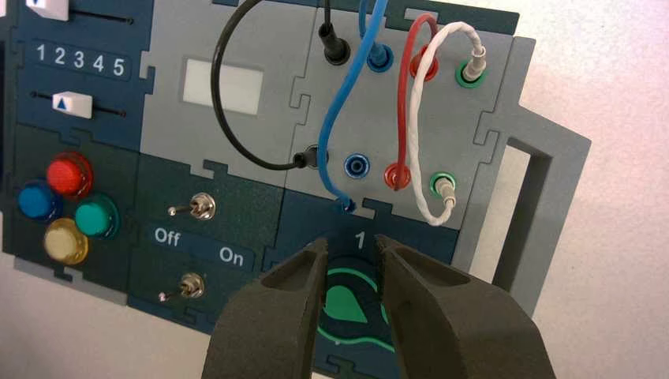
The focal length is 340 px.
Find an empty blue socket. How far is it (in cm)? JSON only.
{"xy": [356, 164], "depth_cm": 18.2}
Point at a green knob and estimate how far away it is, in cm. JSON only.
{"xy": [343, 304], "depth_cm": 17.4}
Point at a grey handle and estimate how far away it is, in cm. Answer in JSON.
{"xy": [543, 197], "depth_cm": 16.6}
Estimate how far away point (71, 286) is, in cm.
23.9
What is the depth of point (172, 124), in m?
0.20
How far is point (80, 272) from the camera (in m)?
0.24
